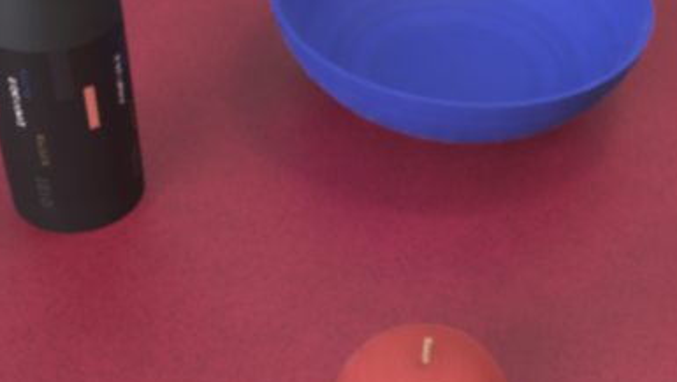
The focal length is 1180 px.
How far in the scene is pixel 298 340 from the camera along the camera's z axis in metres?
0.484

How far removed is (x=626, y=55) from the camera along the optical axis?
0.570m

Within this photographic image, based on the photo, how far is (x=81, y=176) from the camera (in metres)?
0.508

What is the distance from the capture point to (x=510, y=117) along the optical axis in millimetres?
513

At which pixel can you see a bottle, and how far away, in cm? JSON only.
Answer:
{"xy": [51, 46], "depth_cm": 46.2}

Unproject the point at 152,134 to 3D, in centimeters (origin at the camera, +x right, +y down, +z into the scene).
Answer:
(-8.8, -2.7, 57.8)

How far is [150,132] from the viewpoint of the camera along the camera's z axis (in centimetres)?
57.9

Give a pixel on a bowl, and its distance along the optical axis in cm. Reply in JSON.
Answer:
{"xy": [459, 14], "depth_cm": 64.8}

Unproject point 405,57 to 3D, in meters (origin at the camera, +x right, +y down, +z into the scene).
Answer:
(0.035, -0.071, 0.621)

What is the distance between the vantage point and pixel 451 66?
24.26 inches

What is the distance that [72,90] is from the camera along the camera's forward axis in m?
0.478

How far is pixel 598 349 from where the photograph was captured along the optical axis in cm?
48.0
